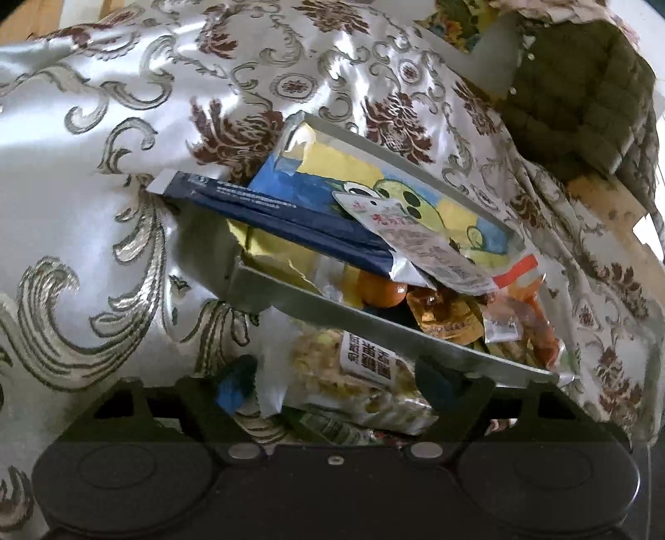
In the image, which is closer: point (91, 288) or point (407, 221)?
point (91, 288)

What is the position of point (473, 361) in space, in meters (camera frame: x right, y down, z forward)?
(0.094, 0.051, 0.195)

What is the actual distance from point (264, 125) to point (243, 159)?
0.122 m

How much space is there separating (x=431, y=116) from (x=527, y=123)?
424mm

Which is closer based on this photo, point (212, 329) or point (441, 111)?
point (212, 329)

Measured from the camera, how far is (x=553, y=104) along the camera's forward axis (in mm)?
604

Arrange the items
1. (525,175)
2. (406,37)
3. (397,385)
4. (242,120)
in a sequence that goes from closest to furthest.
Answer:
1. (397,385)
2. (242,120)
3. (406,37)
4. (525,175)

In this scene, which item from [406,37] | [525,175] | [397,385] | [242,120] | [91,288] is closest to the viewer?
[91,288]

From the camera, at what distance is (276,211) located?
0.162m

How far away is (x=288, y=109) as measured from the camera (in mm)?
342

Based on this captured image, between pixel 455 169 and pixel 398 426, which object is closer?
pixel 398 426

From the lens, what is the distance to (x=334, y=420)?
5.51 inches

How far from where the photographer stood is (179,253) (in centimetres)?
14.4

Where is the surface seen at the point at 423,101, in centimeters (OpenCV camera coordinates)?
(17.1, -36.6, 51.7)

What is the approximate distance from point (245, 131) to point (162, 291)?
0.744ft

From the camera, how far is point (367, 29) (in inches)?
18.68

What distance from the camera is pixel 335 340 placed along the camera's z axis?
0.143 m

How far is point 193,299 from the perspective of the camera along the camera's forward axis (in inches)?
5.74

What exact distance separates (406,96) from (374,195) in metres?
0.325

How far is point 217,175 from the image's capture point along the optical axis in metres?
0.182

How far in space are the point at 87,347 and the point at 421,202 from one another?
364mm

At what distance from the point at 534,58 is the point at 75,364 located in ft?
3.630

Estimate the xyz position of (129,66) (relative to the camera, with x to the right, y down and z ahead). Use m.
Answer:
(-0.161, -0.171, 0.154)
